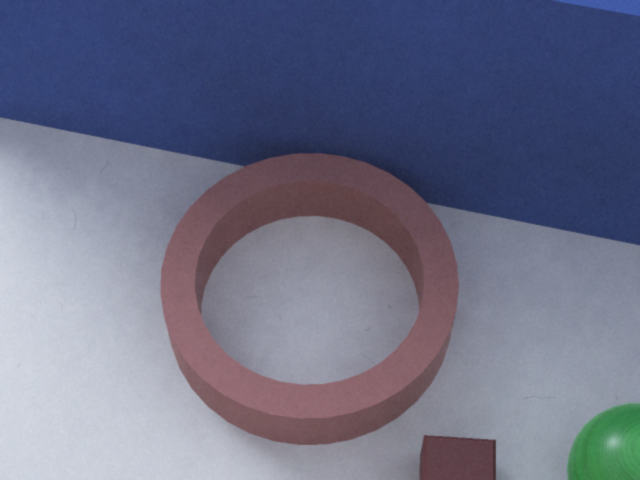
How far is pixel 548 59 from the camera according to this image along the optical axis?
37.5cm

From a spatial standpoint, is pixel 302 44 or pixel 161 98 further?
pixel 161 98

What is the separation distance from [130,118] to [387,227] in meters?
0.102

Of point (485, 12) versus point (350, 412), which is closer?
point (485, 12)

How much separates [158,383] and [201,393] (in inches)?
0.72

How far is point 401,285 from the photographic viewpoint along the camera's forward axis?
0.444m

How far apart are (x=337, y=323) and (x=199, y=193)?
0.239 feet

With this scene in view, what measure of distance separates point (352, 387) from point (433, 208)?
8.9 cm

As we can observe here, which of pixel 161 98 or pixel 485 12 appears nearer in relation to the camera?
pixel 485 12

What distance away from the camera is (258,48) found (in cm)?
40.4

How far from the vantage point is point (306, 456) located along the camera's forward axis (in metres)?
0.413

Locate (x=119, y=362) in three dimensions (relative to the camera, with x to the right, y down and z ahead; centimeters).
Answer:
(-6.8, 4.2, 42.9)

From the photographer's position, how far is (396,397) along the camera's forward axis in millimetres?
401

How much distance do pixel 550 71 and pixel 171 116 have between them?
0.464 feet

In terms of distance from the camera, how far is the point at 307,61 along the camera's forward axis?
0.403 metres

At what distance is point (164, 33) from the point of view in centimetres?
40.8

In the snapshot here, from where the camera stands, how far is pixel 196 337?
16.04 inches

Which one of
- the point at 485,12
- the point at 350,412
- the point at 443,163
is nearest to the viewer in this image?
the point at 485,12

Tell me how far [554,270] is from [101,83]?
0.566 ft

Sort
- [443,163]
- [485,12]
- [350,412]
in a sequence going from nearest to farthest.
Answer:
[485,12] < [350,412] < [443,163]

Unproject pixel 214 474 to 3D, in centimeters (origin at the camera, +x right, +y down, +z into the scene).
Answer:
(-3.4, 7.6, 41.0)

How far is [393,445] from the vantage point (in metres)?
0.415

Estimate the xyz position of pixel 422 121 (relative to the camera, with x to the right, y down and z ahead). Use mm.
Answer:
(34, -39, 417)
